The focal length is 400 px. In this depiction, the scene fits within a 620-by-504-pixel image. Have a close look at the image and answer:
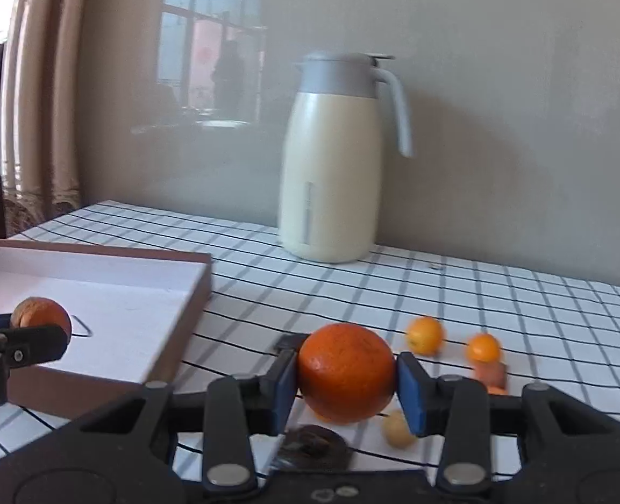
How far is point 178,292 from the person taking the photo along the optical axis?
41.8 centimetres

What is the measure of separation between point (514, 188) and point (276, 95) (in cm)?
39.6

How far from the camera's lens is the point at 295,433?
0.722 feet

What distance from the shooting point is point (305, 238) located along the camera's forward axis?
514 millimetres

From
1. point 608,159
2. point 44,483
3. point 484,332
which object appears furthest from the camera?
point 608,159

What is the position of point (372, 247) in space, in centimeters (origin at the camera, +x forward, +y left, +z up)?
(55.8, -8.7, 0.6)

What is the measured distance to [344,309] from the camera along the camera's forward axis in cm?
41.6

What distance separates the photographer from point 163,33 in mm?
642

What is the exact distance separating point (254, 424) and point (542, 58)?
23.68 inches

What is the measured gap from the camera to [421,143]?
1.840 feet

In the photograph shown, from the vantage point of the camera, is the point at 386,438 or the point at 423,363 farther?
the point at 423,363

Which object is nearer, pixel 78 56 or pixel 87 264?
pixel 87 264

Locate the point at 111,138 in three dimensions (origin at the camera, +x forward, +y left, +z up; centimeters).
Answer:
(74.3, 41.9, 23.7)

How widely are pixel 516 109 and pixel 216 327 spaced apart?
492mm

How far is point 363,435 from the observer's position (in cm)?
24.9

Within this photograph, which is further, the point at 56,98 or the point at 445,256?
the point at 56,98

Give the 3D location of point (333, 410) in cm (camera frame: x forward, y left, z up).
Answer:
(12.6, -0.7, -5.2)

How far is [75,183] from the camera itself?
2.483 feet

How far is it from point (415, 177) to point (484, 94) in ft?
0.54

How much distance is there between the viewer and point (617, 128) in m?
0.45

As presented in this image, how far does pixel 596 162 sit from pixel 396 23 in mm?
365

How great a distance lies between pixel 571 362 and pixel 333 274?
295 mm

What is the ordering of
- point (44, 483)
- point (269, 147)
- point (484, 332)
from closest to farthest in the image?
point (44, 483), point (484, 332), point (269, 147)
